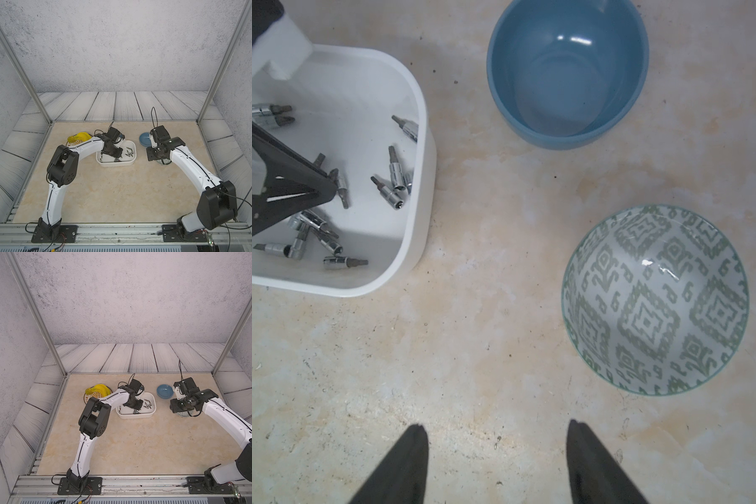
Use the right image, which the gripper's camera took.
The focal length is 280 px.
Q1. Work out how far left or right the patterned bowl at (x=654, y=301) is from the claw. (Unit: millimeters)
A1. right 123

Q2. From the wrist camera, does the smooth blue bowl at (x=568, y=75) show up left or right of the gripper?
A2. right

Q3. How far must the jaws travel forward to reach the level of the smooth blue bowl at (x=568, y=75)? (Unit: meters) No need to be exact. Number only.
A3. 0.22

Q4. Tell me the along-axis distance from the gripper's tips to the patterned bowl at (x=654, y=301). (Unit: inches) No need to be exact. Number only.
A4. 5

